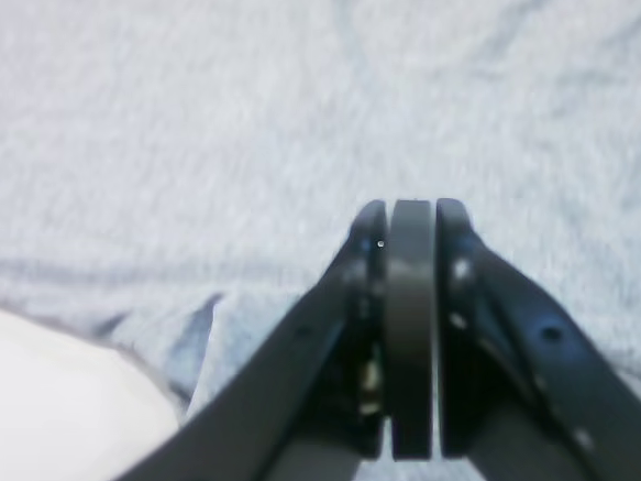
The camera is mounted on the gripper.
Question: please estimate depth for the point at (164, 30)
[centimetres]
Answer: 31.4

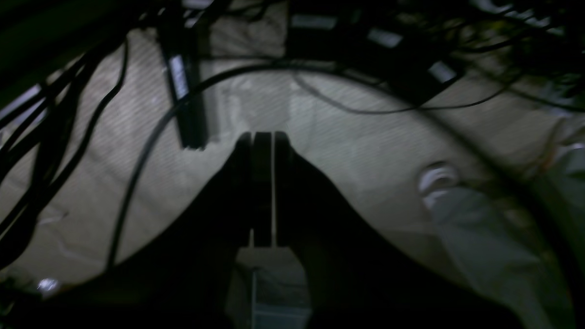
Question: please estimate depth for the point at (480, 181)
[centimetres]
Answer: 82.9

